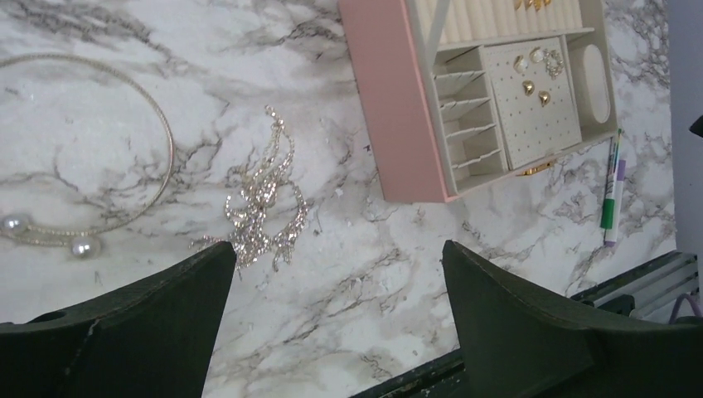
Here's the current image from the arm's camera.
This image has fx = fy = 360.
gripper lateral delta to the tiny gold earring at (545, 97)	Right: 0.17m
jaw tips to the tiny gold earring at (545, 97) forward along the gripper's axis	0.18m
